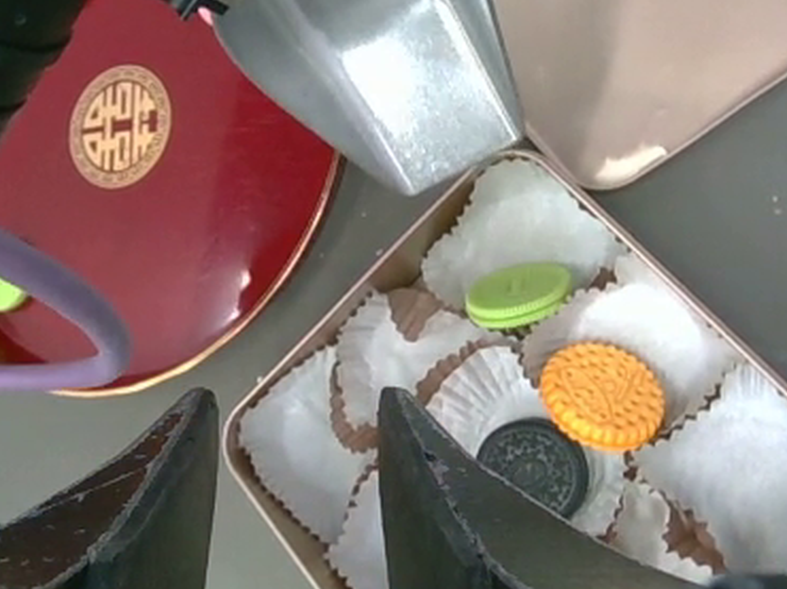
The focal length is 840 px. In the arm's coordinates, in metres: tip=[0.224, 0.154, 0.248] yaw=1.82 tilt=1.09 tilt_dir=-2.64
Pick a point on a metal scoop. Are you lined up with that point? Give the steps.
Metal scoop: at (362, 24)
Spot straight below the gripper: (528, 419)
Offset right in the picture: about -0.030 m
Offset up in the picture: about 0.129 m
Picture right, in the arm's axes = (cos(yaw), sin(yaw)) = (cos(1.82), sin(1.82)) = (-0.247, 0.969)
Picture up, in the arm's axes = (-sin(yaw), cos(yaw)) = (-0.969, -0.247)
Move = offset right * picture right + offset up * picture up = -0.030 * (-0.247, 0.969) + 0.129 * (-0.969, -0.247) = (-0.118, -0.061) m
Goal = tip + move = (0.224, 0.154) + (-0.118, -0.061) = (0.106, 0.093) m
Distance to move = sqrt((-0.118)^2 + (-0.061)^2) = 0.133 m
Lined up (within 0.02 m)? 0.133 >= 0.02, so no
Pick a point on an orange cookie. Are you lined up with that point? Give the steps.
Orange cookie: at (603, 396)
Spot straight below the gripper: (528, 419)
Offset right in the picture: about 0.031 m
Offset up in the picture: about 0.009 m
Picture right, in the arm's axes = (cos(yaw), sin(yaw)) = (cos(1.82), sin(1.82)) = (-0.247, 0.969)
Picture up, in the arm's axes = (-sin(yaw), cos(yaw)) = (-0.969, -0.247)
Move = offset right * picture right + offset up * picture up = 0.031 * (-0.247, 0.969) + 0.009 * (-0.969, -0.247) = (-0.016, 0.028) m
Goal = tip + move = (0.224, 0.154) + (-0.016, 0.028) = (0.208, 0.182) m
Distance to move = sqrt((-0.016)^2 + 0.028^2) = 0.032 m
Lined up (within 0.02 m)? 0.032 >= 0.02, so no
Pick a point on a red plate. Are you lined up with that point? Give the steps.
Red plate: at (149, 169)
Spot straight below the gripper: (528, 419)
Offset right in the picture: about -0.202 m
Offset up in the picture: about 0.135 m
Picture right, in the arm's axes = (cos(yaw), sin(yaw)) = (cos(1.82), sin(1.82)) = (-0.247, 0.969)
Picture up, in the arm's axes = (-sin(yaw), cos(yaw)) = (-0.969, -0.247)
Move = offset right * picture right + offset up * picture up = -0.202 * (-0.247, 0.969) + 0.135 * (-0.969, -0.247) = (-0.081, -0.229) m
Goal = tip + move = (0.224, 0.154) + (-0.081, -0.229) = (0.143, -0.075) m
Distance to move = sqrt((-0.081)^2 + (-0.229)^2) = 0.243 m
Lined up (within 0.02 m)? 0.243 >= 0.02, so no
